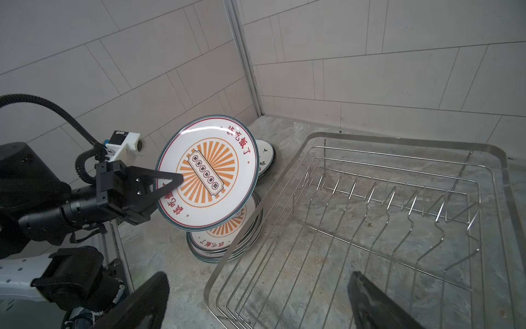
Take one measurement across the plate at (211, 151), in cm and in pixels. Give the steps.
Actual size ~ 18.2 cm
Edge pixels: (205, 116), (209, 228)
Size in pixels = sqrt((209 - 205)**2 + (228 - 116)**2) = 112 px
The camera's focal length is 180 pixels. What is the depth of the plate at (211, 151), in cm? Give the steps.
Depth = focal length * actual size / size in pixels = 180 * 18.2 / 112 = 29.2 cm
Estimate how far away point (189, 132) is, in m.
0.331
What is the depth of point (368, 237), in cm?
35.3
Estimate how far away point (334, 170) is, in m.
0.495
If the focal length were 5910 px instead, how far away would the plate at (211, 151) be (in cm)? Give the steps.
Depth = focal length * actual size / size in pixels = 5910 * 18.2 / 112 = 960.4 cm
